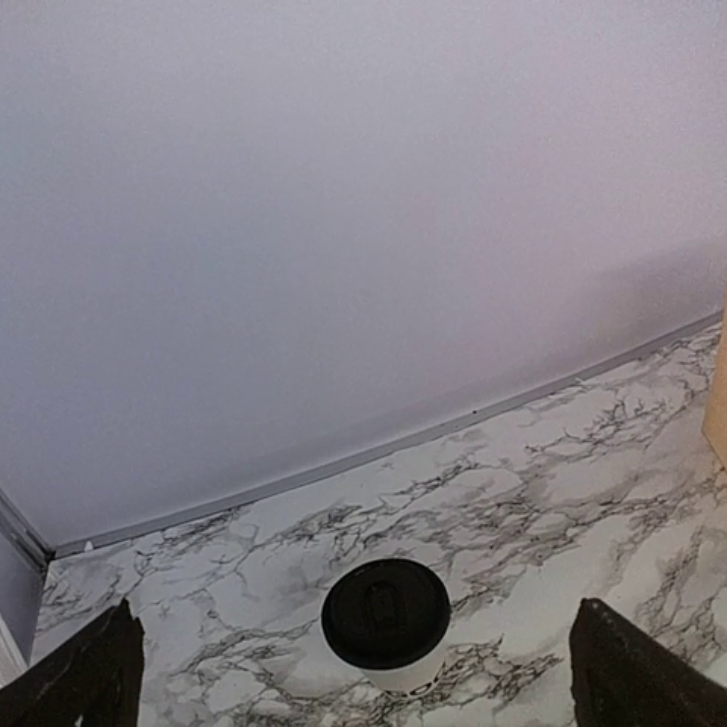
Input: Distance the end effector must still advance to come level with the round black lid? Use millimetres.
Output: 158 mm
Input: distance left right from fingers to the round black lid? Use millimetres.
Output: right by 23 mm
